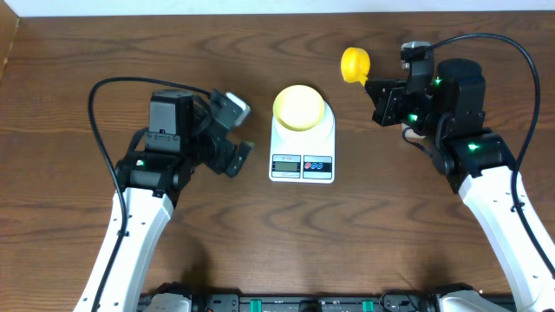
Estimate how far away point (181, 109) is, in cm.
55.3
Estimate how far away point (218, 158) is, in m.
0.67
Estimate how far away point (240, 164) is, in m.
0.68
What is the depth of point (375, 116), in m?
0.65
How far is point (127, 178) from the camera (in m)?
0.49
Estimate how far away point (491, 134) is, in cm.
52.8
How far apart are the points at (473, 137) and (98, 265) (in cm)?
49.1
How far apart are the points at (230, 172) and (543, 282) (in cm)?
46.5
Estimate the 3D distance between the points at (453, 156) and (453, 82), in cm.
9.7
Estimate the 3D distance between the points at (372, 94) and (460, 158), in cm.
23.8
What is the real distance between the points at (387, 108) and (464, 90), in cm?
13.9
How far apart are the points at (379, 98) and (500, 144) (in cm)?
23.4
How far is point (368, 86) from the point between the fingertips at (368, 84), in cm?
1.0
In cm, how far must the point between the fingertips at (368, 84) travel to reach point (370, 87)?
1.5
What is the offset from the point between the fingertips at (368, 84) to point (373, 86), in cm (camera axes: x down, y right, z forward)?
0.7, 0.5, -2.1
